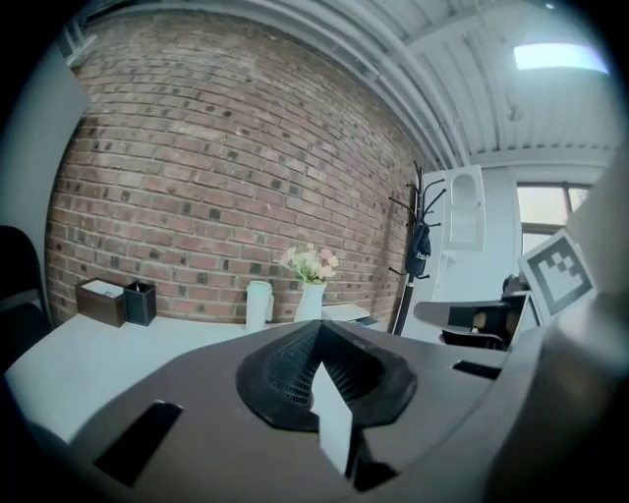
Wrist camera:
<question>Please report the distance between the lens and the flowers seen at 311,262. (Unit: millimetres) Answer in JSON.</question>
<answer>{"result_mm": 437}</answer>
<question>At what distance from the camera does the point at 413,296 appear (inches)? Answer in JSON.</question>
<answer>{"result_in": 40.7}</answer>
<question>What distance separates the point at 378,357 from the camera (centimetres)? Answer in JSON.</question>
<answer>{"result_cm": 5.8}</answer>
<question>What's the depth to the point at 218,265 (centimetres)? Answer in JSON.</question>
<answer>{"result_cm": 48.6}</answer>
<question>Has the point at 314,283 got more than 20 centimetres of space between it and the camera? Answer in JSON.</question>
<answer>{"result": true}</answer>
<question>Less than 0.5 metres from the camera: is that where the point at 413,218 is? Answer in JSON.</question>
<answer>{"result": false}</answer>
